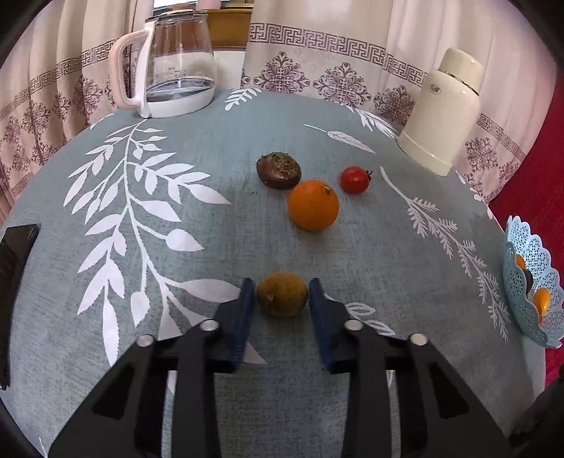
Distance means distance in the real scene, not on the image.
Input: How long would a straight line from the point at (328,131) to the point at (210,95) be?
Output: roughly 218 mm
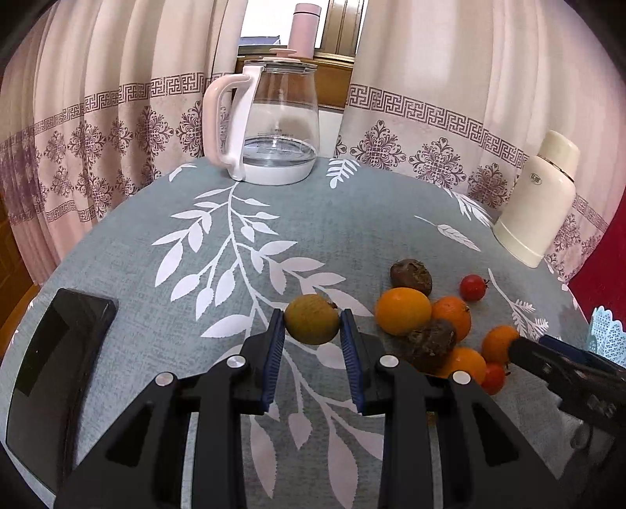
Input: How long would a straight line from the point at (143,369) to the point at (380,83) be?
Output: roughly 560 mm
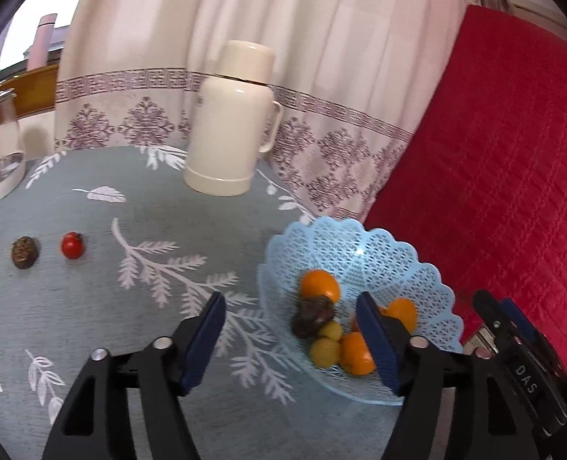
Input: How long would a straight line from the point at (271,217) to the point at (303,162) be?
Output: roughly 483 mm
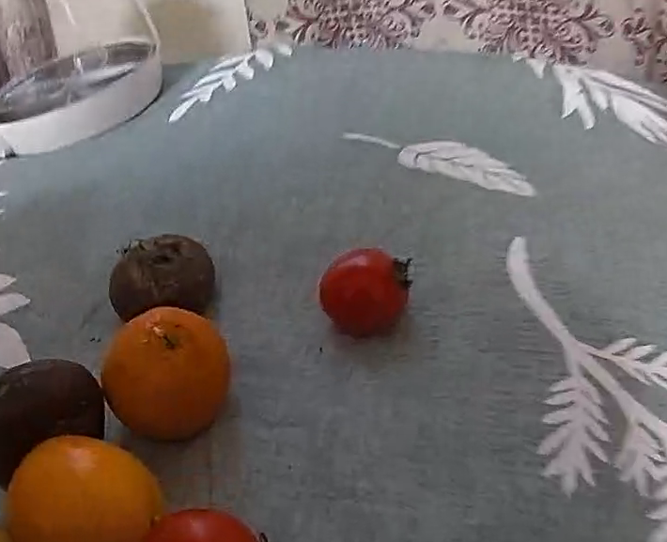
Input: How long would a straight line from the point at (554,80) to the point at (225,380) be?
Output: roughly 339 mm
